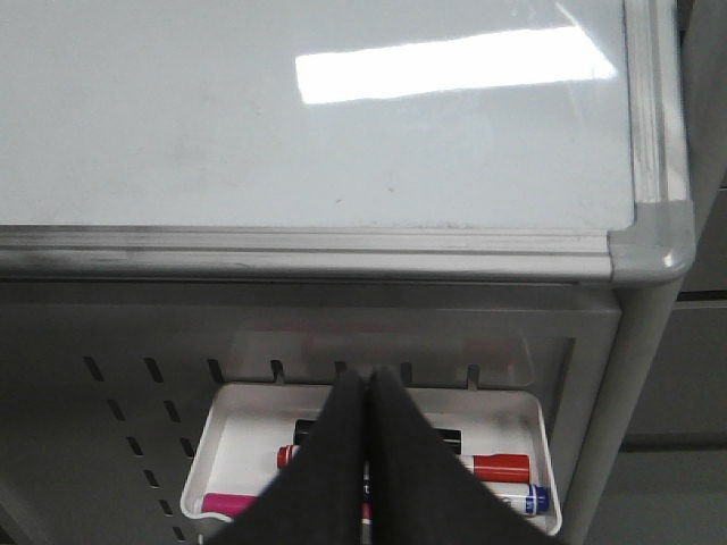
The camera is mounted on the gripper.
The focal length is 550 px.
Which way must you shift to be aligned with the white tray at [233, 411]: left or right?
The white tray at [233, 411]? left.
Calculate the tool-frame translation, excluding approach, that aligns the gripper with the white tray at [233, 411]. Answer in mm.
It's 84 mm left and 146 mm down in the gripper's frame.
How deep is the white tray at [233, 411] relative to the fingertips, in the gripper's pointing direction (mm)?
I'd say 204 mm.
